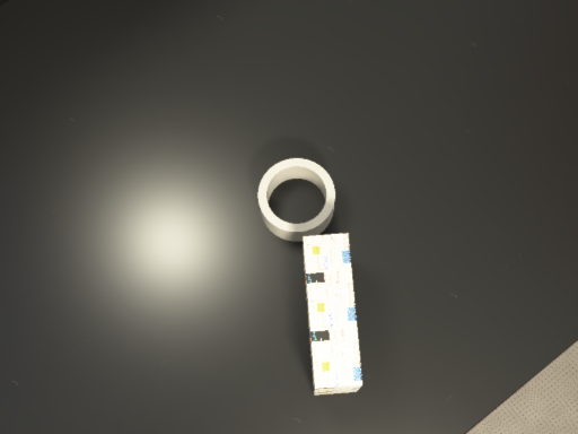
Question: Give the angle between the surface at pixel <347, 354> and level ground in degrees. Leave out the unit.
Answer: 0

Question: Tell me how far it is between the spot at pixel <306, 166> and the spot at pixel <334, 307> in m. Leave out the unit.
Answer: 0.206

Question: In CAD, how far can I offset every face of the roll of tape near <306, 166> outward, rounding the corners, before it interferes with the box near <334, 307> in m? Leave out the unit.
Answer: 0.024

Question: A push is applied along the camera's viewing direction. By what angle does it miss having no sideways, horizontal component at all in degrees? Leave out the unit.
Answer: 16

